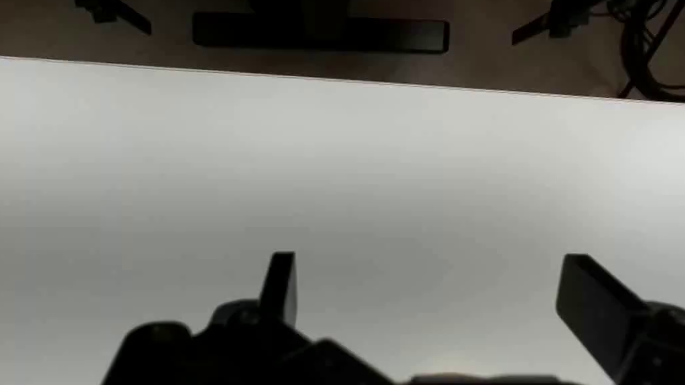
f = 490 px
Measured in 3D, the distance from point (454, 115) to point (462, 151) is 3.7 cm.
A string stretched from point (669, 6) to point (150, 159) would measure 137.6 cm.
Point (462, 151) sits 50.1 cm from the camera.
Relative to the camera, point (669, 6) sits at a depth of 128.5 cm.
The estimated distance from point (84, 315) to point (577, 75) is 131.2 cm.
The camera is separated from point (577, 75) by 134.7 cm.
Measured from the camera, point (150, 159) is 48.2 cm away.
